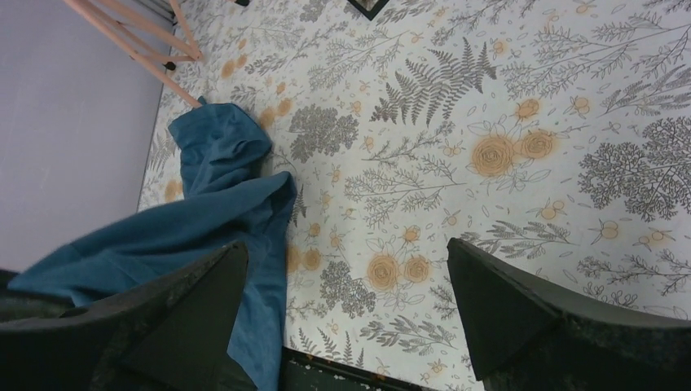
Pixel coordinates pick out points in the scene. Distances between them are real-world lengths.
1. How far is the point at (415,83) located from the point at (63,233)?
It comes to 78.0 centimeters.
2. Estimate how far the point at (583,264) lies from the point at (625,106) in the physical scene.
roughly 14.2 centimeters
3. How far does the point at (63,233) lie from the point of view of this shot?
73.6 centimeters.
